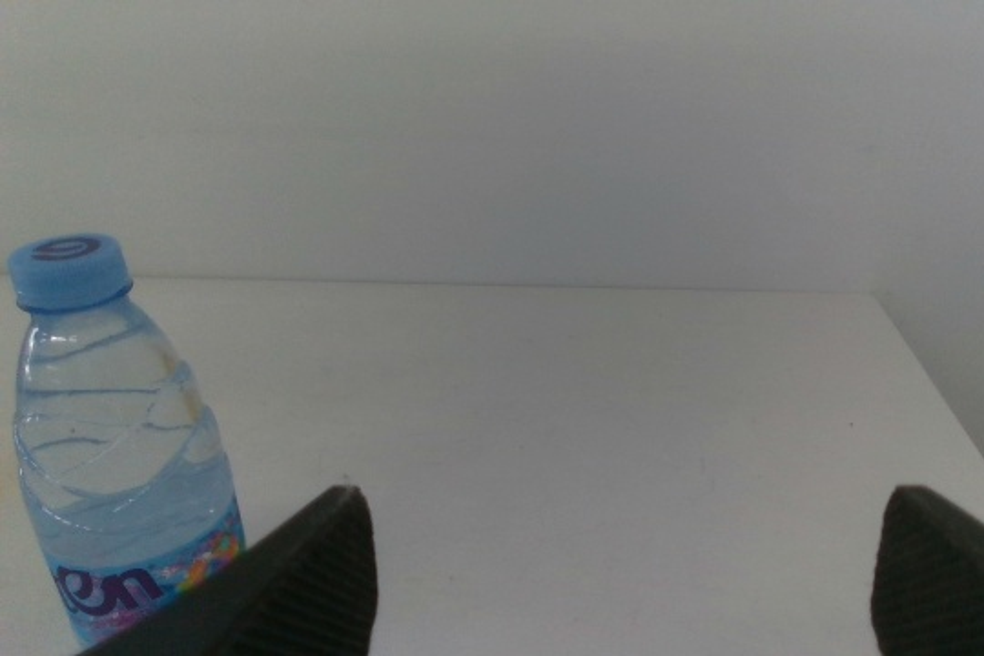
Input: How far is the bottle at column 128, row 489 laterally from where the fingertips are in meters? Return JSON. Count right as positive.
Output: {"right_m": -0.155}
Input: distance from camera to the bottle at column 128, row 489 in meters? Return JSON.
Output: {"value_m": 0.272}
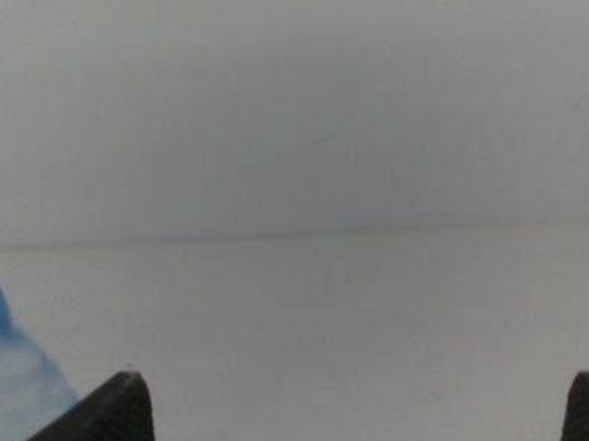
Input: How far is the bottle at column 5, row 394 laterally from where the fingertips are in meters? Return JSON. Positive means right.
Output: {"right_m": -0.139}
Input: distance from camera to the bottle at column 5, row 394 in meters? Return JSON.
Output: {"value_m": 0.285}
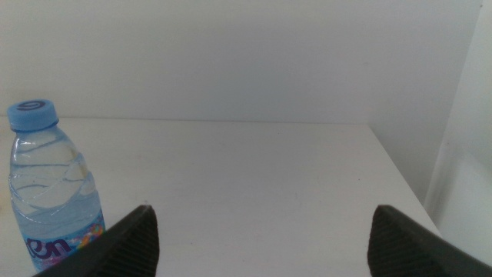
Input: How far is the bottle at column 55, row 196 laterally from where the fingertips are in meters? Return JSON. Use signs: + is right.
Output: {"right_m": -0.154}
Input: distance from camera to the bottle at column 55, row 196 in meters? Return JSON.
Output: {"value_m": 0.273}
